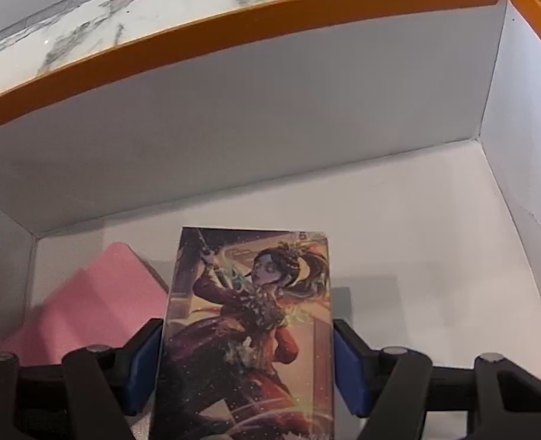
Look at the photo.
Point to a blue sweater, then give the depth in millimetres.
I can't tell, because I don't see any blue sweater.
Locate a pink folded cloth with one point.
(90, 305)
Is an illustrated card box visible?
yes
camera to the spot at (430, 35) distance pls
177 mm
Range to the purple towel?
The camera can't see the purple towel from here.
